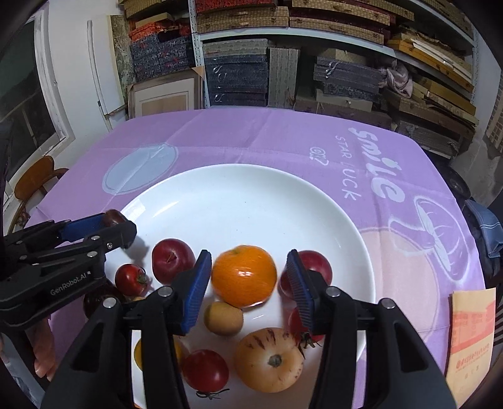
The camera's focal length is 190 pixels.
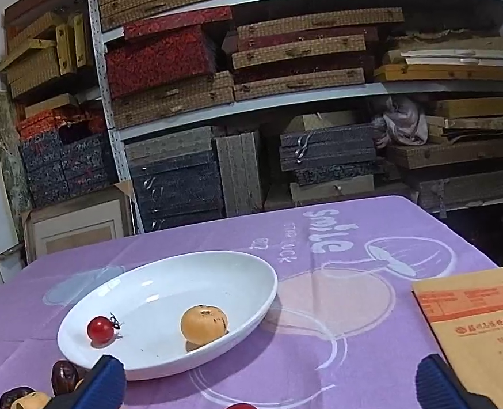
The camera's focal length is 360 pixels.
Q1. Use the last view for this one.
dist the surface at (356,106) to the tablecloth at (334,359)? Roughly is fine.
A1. about 1485 millimeters

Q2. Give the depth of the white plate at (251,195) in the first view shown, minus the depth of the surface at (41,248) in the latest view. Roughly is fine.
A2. -1291 millimeters

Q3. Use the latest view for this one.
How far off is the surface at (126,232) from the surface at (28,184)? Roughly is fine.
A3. about 735 millimeters

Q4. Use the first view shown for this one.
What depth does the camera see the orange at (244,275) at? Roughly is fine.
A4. about 123 millimeters

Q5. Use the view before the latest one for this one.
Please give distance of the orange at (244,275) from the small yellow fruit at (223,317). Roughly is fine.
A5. about 34 millimeters

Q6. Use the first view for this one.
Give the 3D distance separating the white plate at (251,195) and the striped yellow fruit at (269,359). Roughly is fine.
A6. about 165 millimeters

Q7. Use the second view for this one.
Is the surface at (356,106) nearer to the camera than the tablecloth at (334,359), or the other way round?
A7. the tablecloth at (334,359)

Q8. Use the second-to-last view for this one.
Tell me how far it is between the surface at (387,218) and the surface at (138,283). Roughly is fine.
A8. about 287 millimeters

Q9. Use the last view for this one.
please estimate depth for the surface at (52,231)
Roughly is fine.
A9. about 1497 millimeters

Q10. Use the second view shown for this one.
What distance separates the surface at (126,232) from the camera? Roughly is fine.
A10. about 1458 millimeters

